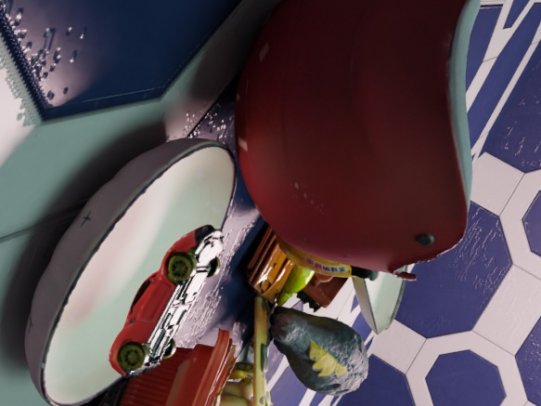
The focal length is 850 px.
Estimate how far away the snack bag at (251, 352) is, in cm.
110.2
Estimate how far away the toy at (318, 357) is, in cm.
105.6
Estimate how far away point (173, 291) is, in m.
0.507
